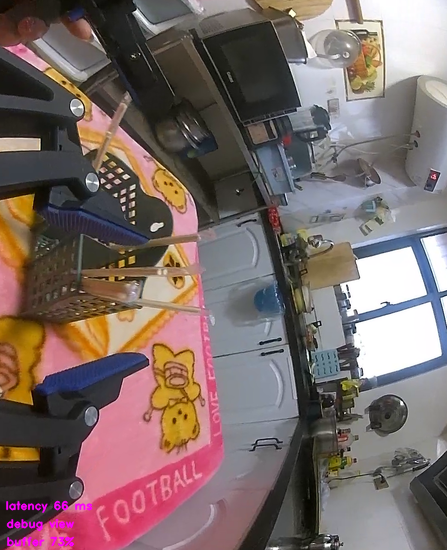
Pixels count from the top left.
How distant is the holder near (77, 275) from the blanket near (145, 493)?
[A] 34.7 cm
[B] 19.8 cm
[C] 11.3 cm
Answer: [A]
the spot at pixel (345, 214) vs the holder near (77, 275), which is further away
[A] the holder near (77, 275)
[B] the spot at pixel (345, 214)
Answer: [B]
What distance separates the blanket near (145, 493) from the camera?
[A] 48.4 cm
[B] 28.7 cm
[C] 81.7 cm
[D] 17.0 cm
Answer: [B]
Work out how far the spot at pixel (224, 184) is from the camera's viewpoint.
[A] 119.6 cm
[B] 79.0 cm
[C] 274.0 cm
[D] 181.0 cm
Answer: [D]
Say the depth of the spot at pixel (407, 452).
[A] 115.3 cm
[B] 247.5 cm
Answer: [A]
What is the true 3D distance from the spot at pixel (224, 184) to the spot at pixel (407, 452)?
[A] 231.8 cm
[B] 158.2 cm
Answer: [A]
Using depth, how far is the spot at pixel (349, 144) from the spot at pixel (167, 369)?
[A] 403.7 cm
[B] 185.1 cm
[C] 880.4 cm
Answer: [B]
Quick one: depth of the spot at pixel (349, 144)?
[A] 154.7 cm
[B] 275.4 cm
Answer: [A]
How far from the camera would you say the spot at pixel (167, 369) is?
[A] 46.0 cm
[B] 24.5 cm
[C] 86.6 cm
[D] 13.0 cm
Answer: [A]
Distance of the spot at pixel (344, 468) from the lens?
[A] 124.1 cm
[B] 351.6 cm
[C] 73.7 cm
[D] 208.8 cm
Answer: [A]
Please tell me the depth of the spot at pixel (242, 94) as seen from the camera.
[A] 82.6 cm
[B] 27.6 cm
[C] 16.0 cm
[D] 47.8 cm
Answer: [A]
